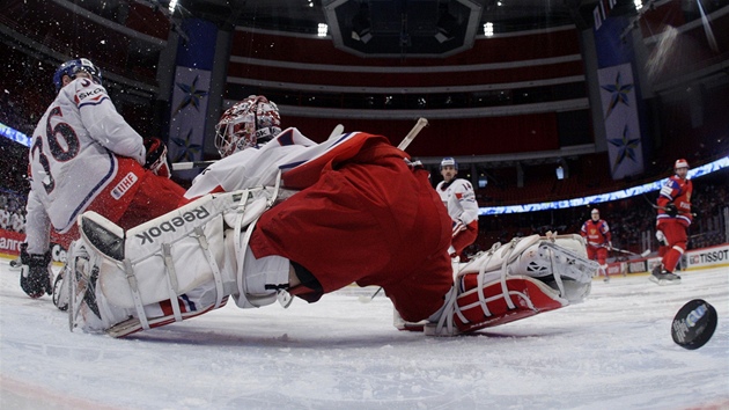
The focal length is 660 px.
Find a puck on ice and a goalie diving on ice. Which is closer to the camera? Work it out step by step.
Puck on ice: at (693, 324), depth: about 117.2 cm
Goalie diving on ice: at (311, 240), depth: about 161.4 cm
Comparison: 117.2 < 161.4
Closer: puck on ice
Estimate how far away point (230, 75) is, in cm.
216.7
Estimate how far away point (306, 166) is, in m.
1.686
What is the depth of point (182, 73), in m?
2.125
